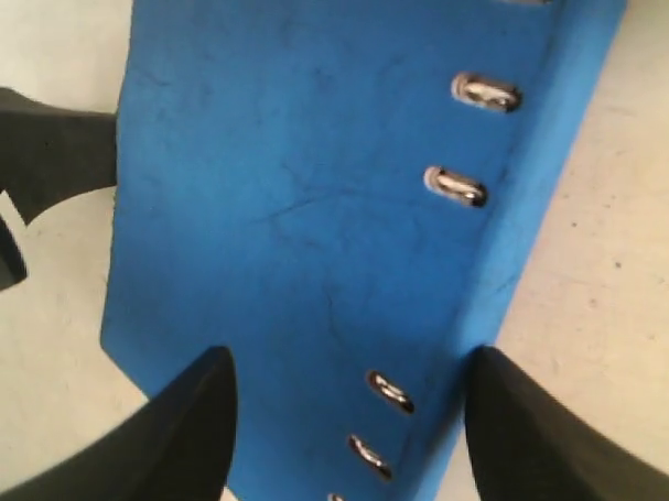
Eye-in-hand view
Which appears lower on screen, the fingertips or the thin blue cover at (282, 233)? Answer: The fingertips
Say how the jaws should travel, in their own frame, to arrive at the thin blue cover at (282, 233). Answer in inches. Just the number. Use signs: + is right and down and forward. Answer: -0.7, -1.0, 1.1
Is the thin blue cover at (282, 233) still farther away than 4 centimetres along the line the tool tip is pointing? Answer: No
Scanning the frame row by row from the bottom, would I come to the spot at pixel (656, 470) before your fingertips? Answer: Yes
